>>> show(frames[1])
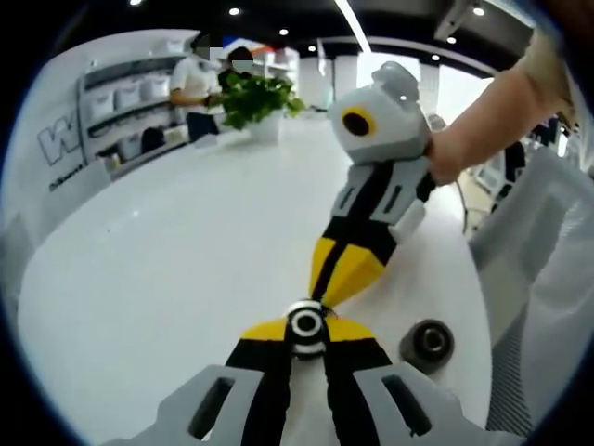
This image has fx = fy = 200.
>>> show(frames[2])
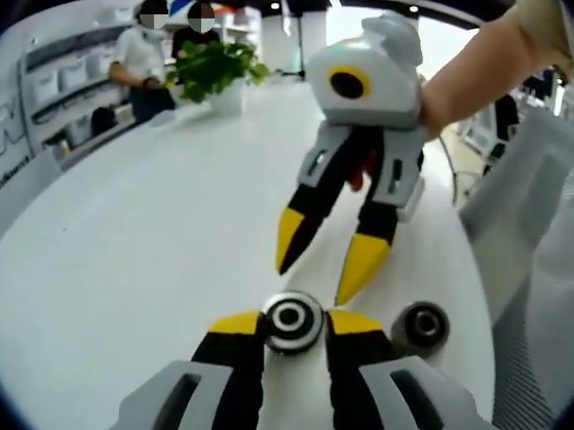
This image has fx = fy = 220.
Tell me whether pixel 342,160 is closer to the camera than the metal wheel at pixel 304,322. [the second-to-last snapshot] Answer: No.
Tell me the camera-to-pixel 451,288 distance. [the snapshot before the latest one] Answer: 152mm.
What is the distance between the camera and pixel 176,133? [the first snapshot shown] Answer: 1766mm.
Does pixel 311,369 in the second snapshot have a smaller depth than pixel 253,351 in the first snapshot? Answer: No.
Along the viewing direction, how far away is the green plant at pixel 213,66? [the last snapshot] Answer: 544mm.
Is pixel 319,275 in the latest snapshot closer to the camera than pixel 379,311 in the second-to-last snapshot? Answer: No.
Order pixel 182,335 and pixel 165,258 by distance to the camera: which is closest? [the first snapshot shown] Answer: Pixel 182,335.
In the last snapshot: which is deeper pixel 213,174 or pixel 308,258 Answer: Pixel 213,174.
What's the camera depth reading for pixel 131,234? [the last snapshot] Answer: 230mm.
